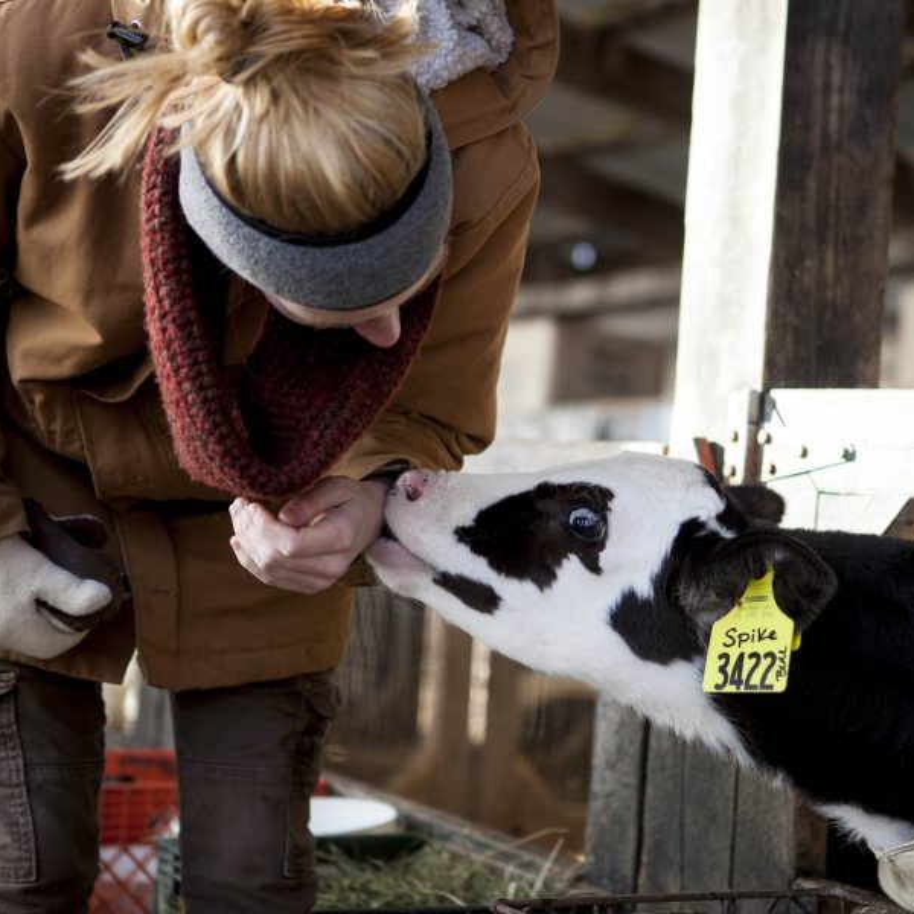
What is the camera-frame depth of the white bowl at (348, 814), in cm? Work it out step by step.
Edges: (309, 817), (398, 817)
Real size across the view ≈ 19.0 cm
Apparent size = 398 - 309 = 89 px
Focal length ≈ 1510 px
Distance = focal length · real size / apparent size = 1510 · 19.0 / 89 = 322.4 cm
